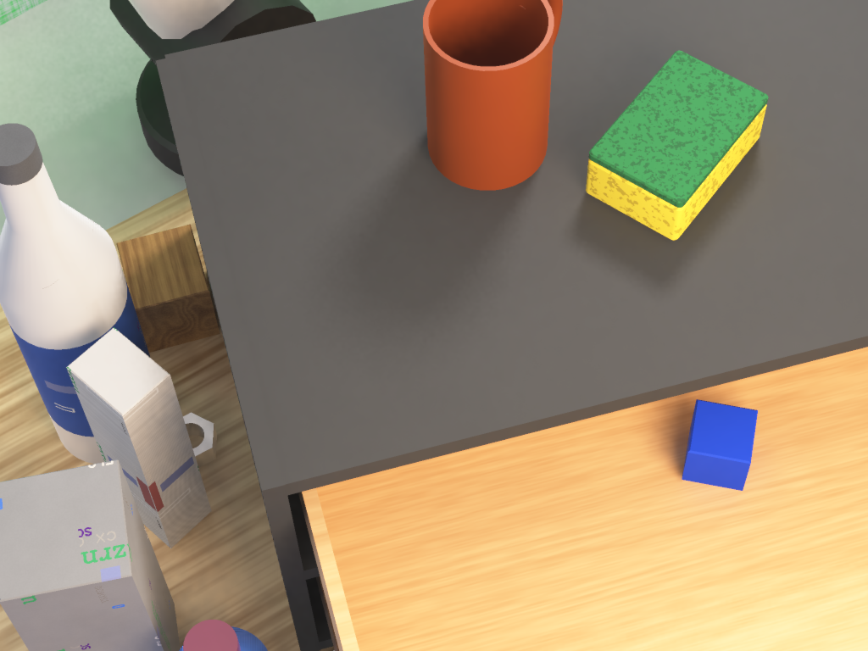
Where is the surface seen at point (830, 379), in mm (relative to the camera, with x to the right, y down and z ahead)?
(243, 33, 1017)

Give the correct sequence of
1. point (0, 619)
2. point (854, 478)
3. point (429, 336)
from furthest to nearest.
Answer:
point (0, 619) > point (854, 478) > point (429, 336)

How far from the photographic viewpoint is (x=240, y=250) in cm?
94.9

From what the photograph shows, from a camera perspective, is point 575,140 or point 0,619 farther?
point 0,619

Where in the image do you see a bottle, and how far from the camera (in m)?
(57, 285), 0.969 m

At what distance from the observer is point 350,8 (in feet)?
4.466

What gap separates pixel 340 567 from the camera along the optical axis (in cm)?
95.7

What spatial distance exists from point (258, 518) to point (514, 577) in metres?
0.231

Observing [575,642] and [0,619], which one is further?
[0,619]

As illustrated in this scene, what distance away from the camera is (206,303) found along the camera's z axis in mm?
1156

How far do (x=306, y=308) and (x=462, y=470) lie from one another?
0.473ft

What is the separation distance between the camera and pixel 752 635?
3.047 feet

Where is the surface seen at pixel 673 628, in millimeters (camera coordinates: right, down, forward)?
(134, 170, 932)

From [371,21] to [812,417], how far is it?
0.366 meters

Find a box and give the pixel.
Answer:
(141,433)

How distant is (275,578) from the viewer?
1.089 metres

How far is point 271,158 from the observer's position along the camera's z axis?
0.984m

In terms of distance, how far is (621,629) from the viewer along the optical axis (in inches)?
36.70

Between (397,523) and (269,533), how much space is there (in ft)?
0.537
